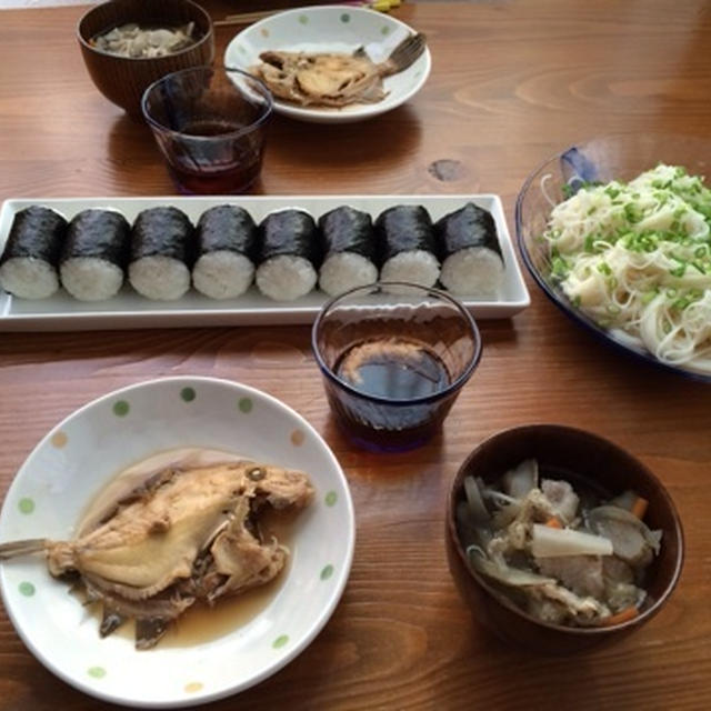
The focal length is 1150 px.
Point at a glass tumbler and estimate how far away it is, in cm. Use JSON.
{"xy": [393, 362], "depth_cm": 70.0}
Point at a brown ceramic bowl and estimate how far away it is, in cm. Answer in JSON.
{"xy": [571, 467], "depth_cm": 61.8}
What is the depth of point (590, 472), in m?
0.615
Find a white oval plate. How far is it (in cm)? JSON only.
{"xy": [333, 39], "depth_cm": 99.4}
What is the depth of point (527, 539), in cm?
58.6
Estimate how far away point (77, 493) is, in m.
0.635
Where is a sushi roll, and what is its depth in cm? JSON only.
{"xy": [161, 253], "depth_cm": 73.3}
